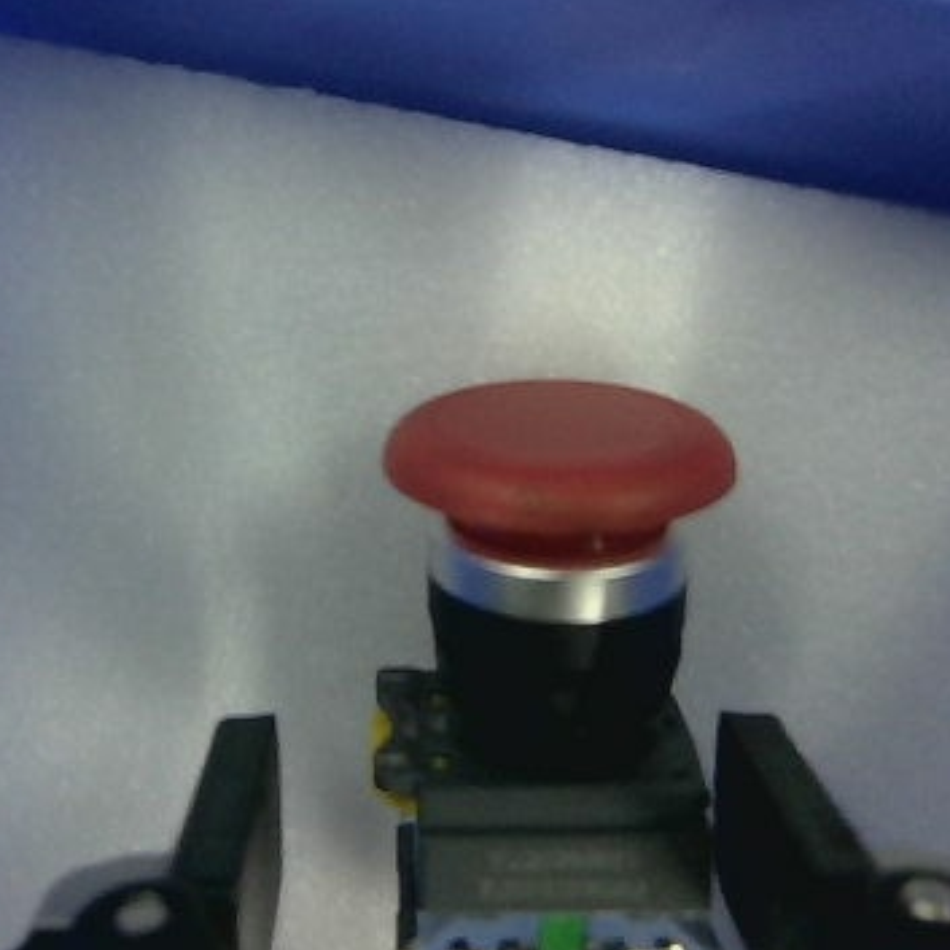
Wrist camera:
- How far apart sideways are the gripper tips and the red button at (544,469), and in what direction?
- Right: 0.3 centimeters.
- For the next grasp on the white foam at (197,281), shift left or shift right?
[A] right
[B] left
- [B] left
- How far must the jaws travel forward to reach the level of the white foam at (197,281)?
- 0.7 centimeters.
